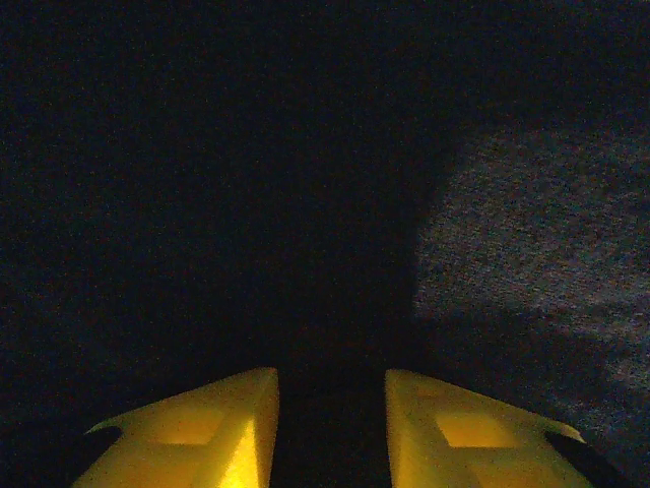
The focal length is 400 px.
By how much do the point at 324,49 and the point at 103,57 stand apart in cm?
4.2

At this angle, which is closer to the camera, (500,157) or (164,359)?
(500,157)

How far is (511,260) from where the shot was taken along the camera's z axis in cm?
8.4

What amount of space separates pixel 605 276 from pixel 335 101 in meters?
0.068

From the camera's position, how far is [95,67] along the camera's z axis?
0.243ft

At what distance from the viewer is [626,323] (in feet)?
0.291

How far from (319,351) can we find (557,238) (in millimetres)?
58

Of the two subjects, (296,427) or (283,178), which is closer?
(283,178)

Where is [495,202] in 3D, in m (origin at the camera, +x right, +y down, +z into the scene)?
(0.034, -0.008, 0.080)

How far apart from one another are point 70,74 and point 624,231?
11.4 cm

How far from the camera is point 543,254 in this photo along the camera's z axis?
8.4cm

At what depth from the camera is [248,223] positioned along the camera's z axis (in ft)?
0.275

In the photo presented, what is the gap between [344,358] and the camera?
3.78 inches

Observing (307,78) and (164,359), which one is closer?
(307,78)

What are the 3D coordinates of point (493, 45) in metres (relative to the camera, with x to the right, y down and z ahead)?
(0.030, -0.035, 0.069)

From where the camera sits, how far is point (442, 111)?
73 mm

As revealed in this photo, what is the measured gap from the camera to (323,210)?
0.082 m

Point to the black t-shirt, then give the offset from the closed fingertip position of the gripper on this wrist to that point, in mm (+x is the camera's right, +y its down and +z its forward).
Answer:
(204, 204), offset (-26, -42, -11)
